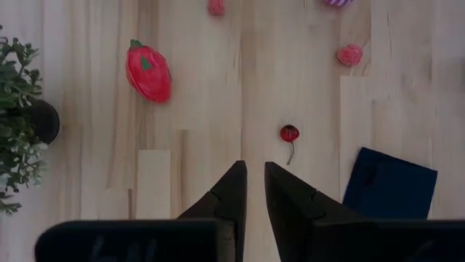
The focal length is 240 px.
To slide the small cherry at [289, 134] horizontally in the image until it touches the large red fruit at [147, 70], which way does the small cherry at [289, 134] move, right or left?
left
Which half of the photo would you search to find the dark blue cloth at [391, 185], left or right?
right
Looking at a transparency of this image from its reverse side, is the large red fruit at [147, 70] to the left or right?
right
